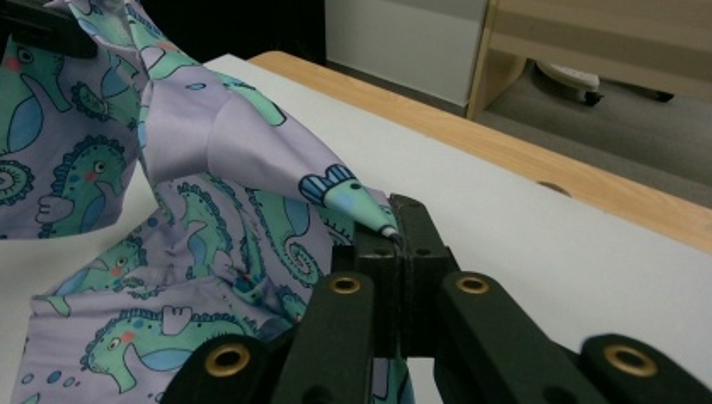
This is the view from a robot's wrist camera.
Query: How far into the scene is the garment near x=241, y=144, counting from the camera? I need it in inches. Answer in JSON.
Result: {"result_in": 4.3}
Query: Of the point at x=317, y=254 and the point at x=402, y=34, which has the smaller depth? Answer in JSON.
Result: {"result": "point at x=317, y=254"}
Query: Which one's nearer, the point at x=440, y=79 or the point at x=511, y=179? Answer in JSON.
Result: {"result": "point at x=511, y=179"}
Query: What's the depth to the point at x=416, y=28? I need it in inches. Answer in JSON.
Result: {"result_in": 57.8}
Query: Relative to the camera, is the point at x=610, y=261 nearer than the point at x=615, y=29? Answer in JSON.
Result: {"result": true}
